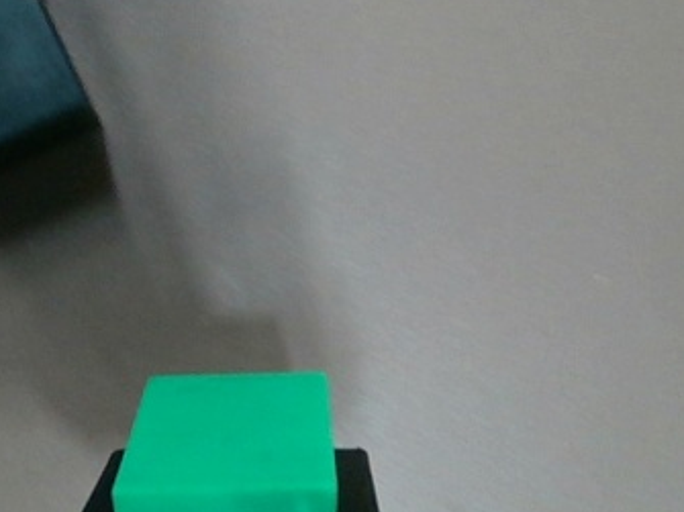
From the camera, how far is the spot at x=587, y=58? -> Around 0.201 m.
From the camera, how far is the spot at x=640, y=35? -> Around 0.204 m.
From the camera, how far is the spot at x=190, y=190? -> Around 0.182 m.
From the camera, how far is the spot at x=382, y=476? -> Around 0.198 m.
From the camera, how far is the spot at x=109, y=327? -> Around 0.180 m.
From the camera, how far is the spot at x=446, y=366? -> Around 0.199 m.
